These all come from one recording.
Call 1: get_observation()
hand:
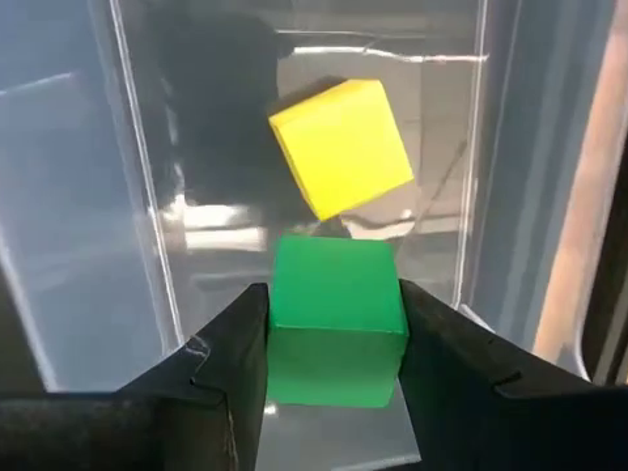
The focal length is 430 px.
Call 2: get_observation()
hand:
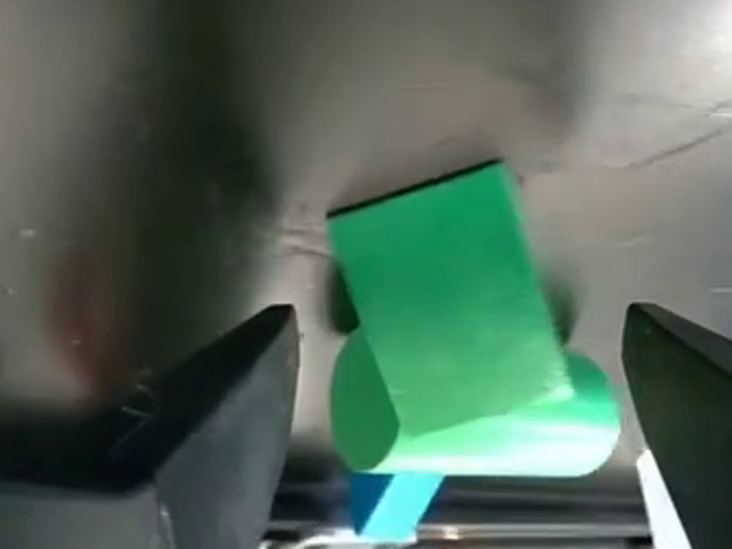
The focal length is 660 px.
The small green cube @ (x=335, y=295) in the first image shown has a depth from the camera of nine centimetres.
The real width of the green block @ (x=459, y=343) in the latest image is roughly three centimetres.
